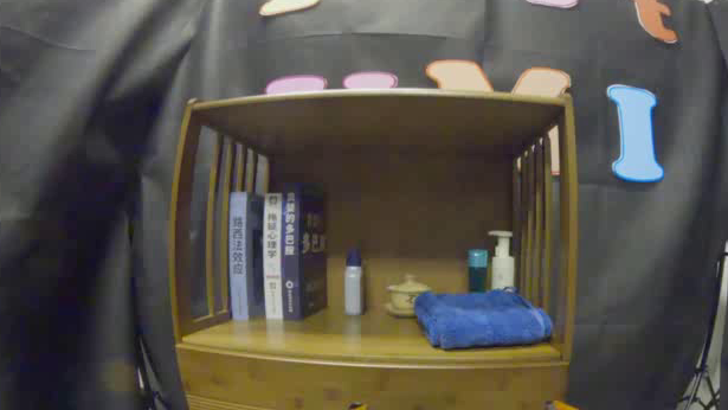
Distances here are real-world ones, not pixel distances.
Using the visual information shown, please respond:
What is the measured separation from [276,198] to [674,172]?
0.96 metres

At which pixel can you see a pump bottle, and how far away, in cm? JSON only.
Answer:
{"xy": [503, 262], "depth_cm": 68.1}

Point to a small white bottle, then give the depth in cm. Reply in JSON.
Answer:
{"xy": [353, 283], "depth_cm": 71.5}

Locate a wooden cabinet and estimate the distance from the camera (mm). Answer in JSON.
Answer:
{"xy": [373, 379], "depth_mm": 430}

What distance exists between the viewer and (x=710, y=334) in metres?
0.77

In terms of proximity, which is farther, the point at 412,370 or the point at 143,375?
the point at 143,375

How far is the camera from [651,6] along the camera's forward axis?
0.85 m

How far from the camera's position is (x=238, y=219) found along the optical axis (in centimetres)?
67.7

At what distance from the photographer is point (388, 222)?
2.695 feet

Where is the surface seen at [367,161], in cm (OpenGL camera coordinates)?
(0.5, 10.8, -84.9)

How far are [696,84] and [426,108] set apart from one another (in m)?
0.93

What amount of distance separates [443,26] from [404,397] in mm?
922

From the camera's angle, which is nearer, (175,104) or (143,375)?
(143,375)

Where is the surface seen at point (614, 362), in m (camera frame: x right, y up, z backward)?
(0.631, -0.455, -0.762)

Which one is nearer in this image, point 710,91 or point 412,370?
point 412,370

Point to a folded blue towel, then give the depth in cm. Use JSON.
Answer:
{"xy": [482, 318], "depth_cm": 46.5}

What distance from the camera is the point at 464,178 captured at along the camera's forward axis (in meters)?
0.81

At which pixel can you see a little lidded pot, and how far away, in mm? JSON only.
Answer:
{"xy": [407, 294], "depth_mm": 672}

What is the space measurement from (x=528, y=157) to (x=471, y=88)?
27.9 cm

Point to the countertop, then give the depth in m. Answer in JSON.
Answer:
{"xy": [314, 334], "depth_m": 0.564}

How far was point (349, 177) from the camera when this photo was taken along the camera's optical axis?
85.0cm

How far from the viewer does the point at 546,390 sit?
0.39 metres

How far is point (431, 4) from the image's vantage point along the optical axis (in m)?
0.89
